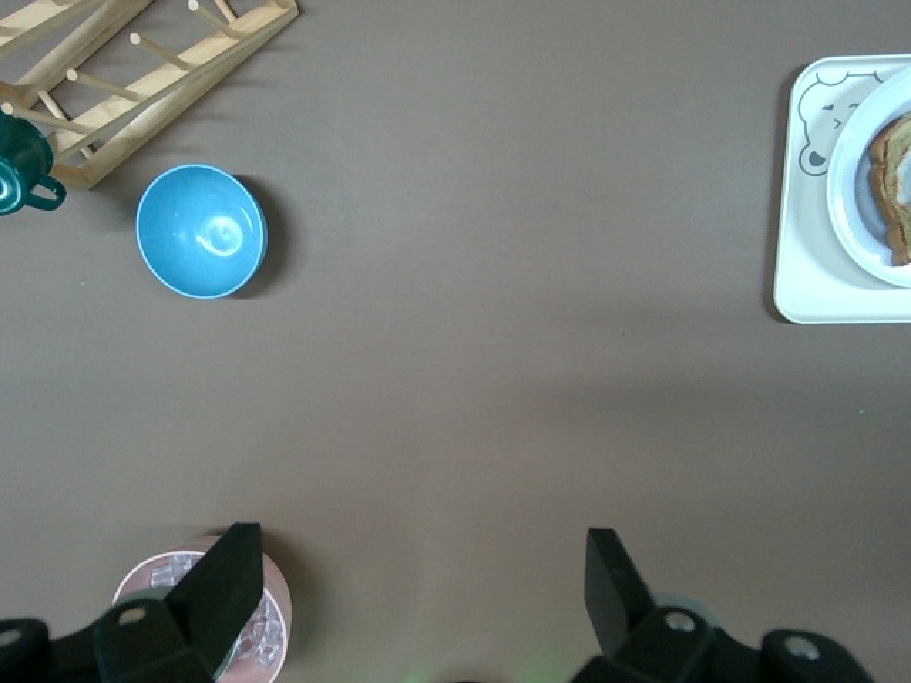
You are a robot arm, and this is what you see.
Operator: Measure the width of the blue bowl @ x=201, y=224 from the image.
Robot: 13.5 cm
